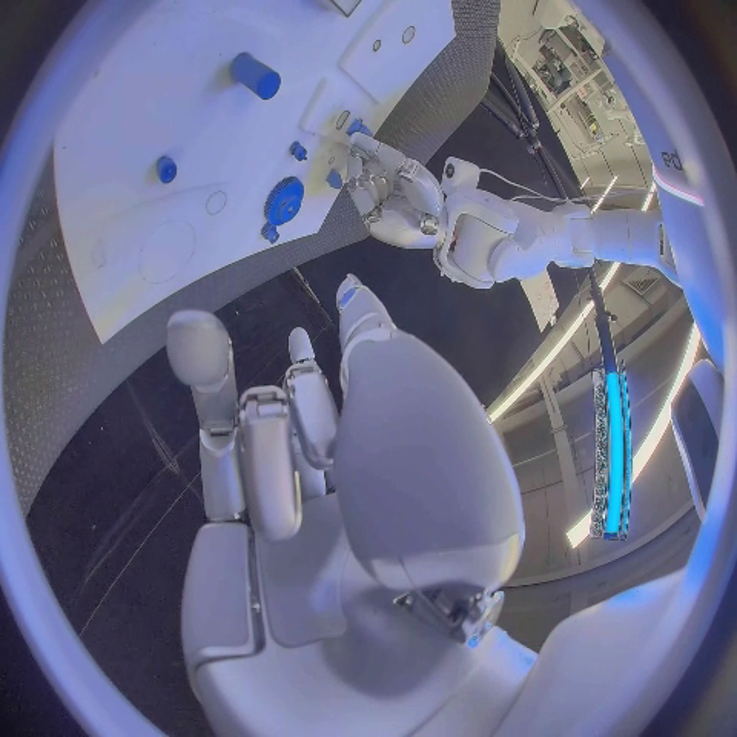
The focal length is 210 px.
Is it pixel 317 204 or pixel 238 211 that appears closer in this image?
pixel 238 211

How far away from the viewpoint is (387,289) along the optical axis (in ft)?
3.527

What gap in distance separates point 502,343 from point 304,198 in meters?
1.173

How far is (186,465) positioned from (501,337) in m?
1.537

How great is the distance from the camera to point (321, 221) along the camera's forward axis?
0.387 metres

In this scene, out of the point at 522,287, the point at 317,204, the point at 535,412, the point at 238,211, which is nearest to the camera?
the point at 238,211

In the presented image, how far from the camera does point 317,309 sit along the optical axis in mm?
1083

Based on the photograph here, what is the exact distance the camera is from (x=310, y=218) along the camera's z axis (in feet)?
1.131

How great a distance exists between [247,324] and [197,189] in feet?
2.543

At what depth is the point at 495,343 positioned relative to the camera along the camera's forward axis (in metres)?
1.031

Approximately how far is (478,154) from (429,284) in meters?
0.579

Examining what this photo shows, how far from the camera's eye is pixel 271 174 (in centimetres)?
18.9

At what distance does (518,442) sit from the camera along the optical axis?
2.066 meters

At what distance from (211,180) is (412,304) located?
104.1cm

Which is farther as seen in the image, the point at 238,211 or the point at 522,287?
the point at 522,287

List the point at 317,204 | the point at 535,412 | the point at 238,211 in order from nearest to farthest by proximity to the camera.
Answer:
1. the point at 238,211
2. the point at 317,204
3. the point at 535,412

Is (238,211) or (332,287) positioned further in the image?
(332,287)

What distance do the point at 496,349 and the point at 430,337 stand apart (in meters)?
0.404

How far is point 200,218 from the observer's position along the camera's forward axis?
0.496 ft

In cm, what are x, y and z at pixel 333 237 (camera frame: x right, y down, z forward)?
(-7.1, -27.9, 50.8)

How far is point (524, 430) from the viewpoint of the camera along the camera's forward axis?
6.683 ft

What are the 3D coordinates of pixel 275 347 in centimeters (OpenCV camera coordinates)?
(-37.6, -7.2, 87.0)

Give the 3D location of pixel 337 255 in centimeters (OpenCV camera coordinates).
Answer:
(-12.9, -49.0, 106.1)
